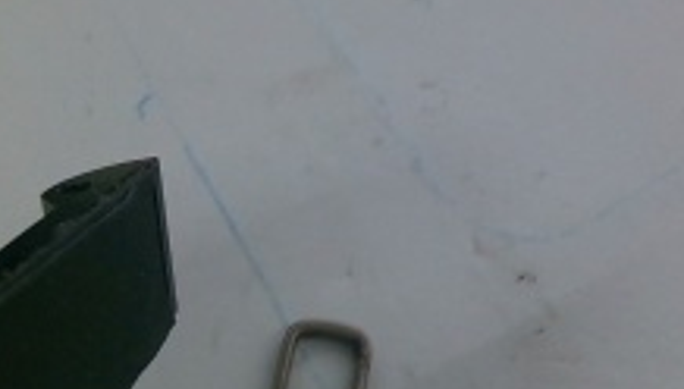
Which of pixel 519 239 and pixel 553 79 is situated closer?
pixel 519 239

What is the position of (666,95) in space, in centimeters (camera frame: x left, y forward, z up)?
(-10.8, 21.4, 3.3)

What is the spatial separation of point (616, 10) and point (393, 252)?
0.125 metres

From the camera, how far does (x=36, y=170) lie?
188mm

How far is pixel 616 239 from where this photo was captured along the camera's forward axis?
189 mm

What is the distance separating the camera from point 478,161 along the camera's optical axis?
7.78 inches

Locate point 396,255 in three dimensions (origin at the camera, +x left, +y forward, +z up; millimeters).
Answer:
(-15, 183, -16)

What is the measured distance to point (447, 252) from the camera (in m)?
0.184

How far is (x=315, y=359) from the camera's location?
168mm

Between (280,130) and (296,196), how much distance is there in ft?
0.070

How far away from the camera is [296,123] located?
0.200 meters

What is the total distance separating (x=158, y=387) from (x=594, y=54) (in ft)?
0.541

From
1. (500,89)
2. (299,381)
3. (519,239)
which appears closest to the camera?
(299,381)

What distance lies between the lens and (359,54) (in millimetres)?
212

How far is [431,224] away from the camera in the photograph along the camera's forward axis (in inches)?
7.39

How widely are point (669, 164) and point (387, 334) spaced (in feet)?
0.342

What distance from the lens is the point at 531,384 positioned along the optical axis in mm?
169

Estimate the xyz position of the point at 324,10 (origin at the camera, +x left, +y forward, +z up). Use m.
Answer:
(0.005, 0.219, 0.059)

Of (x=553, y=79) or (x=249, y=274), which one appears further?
(x=553, y=79)

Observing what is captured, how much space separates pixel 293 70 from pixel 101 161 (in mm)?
59

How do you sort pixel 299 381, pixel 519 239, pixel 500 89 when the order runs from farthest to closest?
pixel 500 89 → pixel 519 239 → pixel 299 381

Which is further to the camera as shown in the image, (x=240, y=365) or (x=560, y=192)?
(x=560, y=192)

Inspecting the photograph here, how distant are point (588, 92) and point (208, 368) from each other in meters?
0.140
